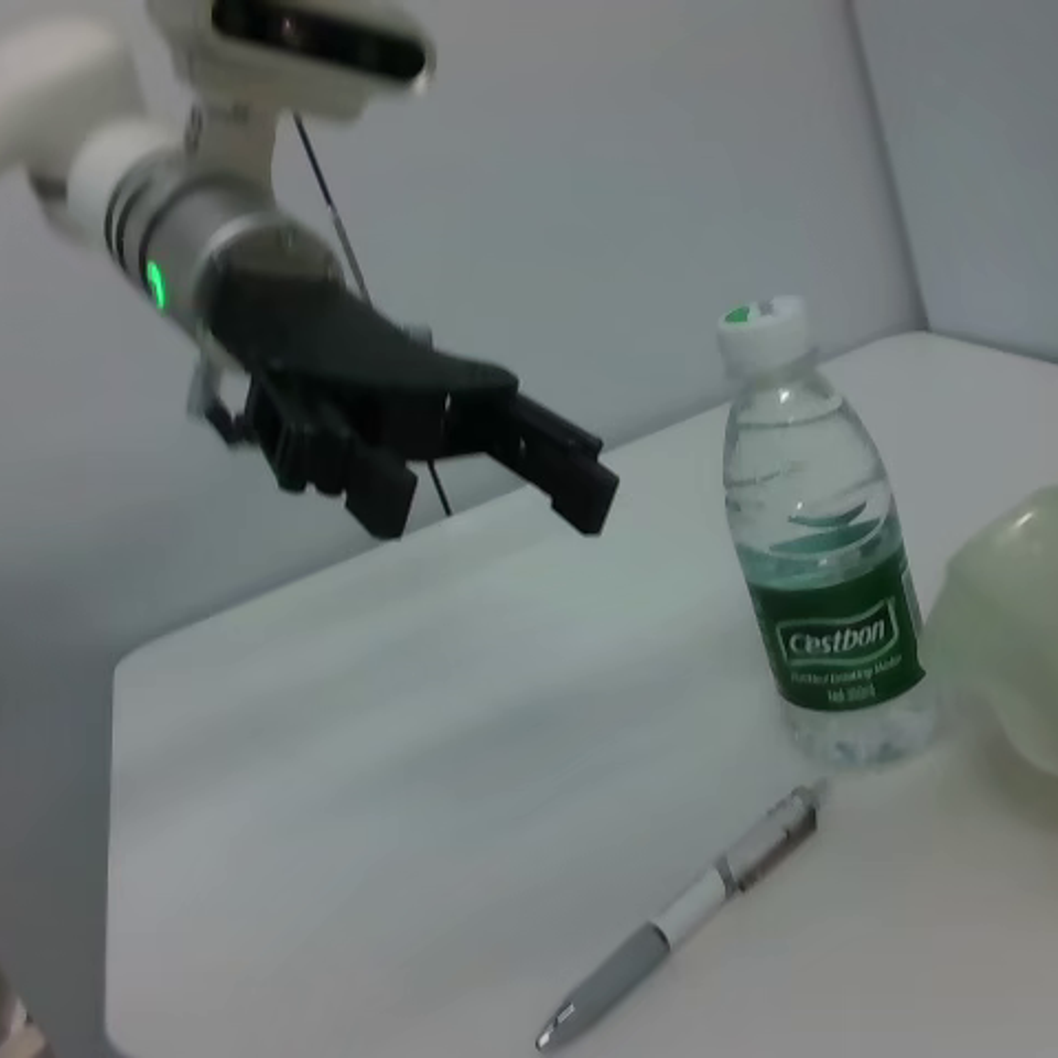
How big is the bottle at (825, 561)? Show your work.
Physical span ≈ 17.7 cm
Endpoints: (752, 304), (883, 764)
Apparent span = √((883 − 752)² + (764 − 304)²) = 478 px
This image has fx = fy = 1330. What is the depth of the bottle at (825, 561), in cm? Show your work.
Depth = focal length × physical span / apparent span = 1330 × 17.7 / 478 = 49.2 cm
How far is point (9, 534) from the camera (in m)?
0.816
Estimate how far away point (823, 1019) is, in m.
0.401
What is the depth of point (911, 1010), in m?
0.393
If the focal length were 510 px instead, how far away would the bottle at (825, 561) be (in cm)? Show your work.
Depth = focal length × physical span / apparent span = 510 × 17.7 / 478 = 18.9 cm
